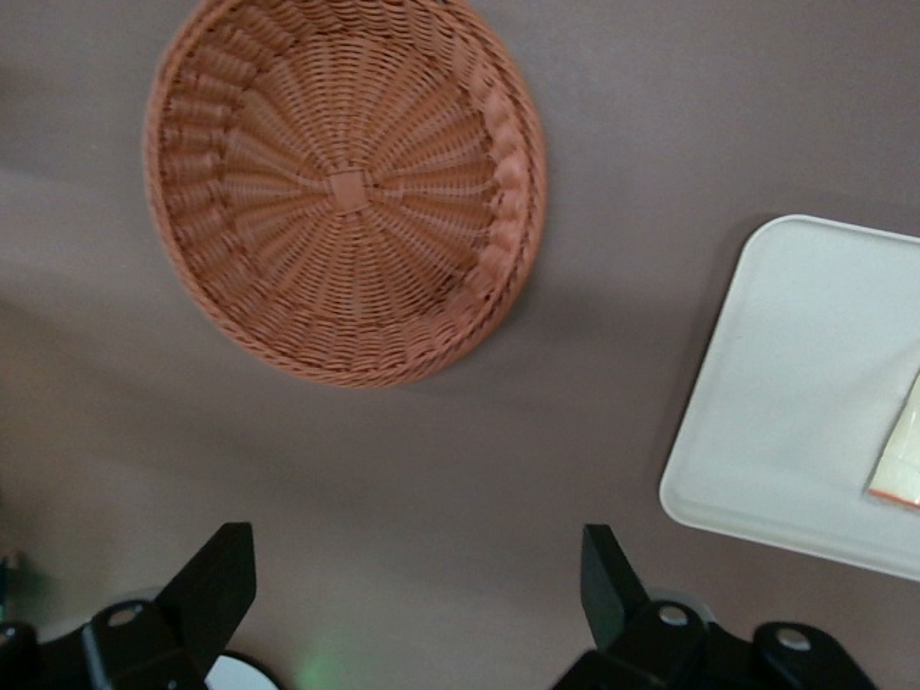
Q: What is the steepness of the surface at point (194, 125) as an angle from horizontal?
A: about 59 degrees
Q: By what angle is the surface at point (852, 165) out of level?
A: about 0 degrees
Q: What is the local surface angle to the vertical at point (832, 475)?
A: about 90 degrees
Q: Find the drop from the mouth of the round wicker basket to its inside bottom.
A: about 4.7 centimeters
